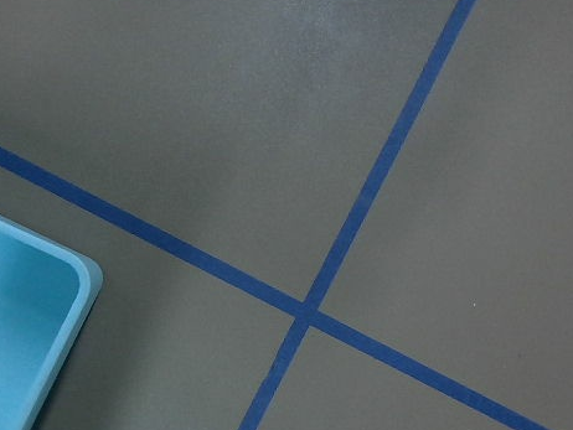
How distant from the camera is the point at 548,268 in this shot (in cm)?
37.3

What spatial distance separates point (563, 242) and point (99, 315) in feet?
0.96

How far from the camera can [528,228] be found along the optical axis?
1.221ft

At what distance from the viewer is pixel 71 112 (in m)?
0.33

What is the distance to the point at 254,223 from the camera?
1.138 ft

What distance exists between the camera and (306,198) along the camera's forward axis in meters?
0.35

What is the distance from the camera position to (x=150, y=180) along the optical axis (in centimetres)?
33.9

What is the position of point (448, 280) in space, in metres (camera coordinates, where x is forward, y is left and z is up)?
(0.363, -0.101, -0.041)

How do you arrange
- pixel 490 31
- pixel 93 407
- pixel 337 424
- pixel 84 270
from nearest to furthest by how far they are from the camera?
pixel 84 270 → pixel 93 407 → pixel 337 424 → pixel 490 31

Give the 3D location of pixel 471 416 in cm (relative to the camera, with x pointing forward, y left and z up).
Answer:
(36.1, -11.6, -12.7)

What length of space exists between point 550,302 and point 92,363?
287 mm

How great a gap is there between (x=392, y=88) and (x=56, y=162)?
209mm

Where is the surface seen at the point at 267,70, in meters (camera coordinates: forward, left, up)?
(0.352, 0.012, 0.088)

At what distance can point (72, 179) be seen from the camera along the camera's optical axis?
33.2cm

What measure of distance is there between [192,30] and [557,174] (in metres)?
0.25

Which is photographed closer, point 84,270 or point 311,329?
point 84,270

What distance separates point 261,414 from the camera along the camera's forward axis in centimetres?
34.2

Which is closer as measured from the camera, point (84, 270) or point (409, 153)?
point (84, 270)

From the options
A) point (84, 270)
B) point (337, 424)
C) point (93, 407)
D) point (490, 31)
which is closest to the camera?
point (84, 270)

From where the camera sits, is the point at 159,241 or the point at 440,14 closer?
the point at 159,241

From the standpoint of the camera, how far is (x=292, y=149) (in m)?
0.35

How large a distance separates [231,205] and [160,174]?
0.152 feet

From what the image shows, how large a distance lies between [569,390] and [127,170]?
12.21 inches
